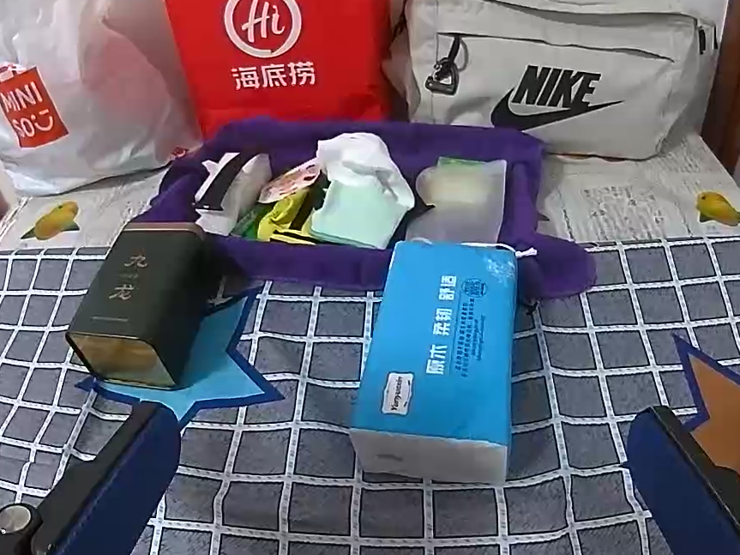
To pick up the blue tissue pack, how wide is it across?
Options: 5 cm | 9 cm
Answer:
9 cm
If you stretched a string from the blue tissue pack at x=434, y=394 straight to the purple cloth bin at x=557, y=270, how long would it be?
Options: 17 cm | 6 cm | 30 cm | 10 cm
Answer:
17 cm
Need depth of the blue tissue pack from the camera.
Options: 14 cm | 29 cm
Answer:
29 cm
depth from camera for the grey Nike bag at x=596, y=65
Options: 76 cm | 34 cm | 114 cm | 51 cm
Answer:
51 cm
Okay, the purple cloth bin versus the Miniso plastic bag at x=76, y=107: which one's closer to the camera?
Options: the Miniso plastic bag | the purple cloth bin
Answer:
the purple cloth bin
